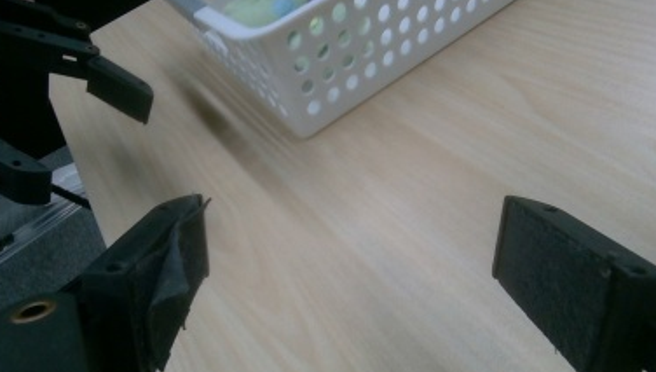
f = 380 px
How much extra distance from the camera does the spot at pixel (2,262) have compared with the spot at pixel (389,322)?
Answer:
about 1.022 m
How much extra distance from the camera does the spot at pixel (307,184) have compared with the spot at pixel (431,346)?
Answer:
about 0.071 m
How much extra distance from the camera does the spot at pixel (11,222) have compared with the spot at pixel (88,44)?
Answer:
about 1.080 m
